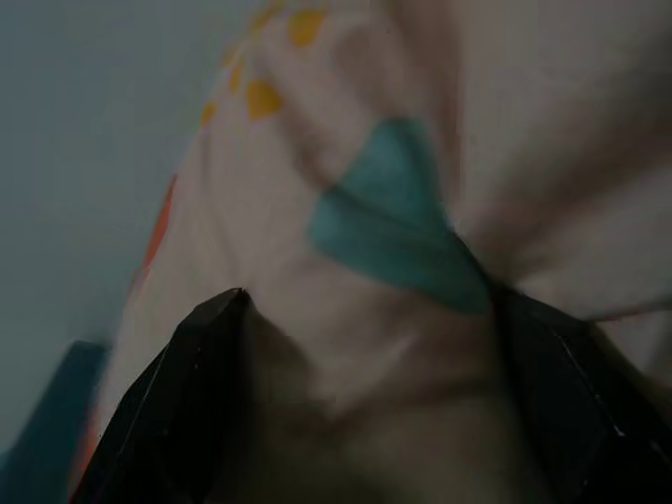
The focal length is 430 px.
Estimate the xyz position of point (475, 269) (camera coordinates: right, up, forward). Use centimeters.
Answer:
(3.0, -0.5, 9.4)

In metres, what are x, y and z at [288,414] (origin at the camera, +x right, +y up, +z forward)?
(-0.010, -0.034, 0.086)

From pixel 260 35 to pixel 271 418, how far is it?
10.7cm

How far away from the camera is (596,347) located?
0.259 ft

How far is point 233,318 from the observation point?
0.333ft

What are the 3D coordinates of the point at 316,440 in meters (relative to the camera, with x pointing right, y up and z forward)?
(-0.004, -0.038, 0.082)

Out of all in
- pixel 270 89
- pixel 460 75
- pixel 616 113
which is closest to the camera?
pixel 616 113

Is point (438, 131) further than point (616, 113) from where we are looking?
Yes

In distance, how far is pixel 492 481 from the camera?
8.0 cm

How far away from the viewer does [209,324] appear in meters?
0.089

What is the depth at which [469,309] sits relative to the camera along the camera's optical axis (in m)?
0.092

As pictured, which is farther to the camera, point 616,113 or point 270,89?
point 270,89

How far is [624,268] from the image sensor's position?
0.264 feet

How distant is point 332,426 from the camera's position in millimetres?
82

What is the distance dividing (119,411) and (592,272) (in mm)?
91

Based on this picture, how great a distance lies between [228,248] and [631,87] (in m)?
0.097

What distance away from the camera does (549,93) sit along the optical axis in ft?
0.242

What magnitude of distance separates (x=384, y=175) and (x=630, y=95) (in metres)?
0.045

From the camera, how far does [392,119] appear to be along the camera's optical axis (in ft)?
0.314

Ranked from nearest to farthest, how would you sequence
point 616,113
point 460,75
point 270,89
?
point 616,113 → point 460,75 → point 270,89

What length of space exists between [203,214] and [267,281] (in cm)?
4.8

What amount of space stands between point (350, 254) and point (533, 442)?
53 mm

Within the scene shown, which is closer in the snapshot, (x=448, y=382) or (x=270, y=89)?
(x=448, y=382)
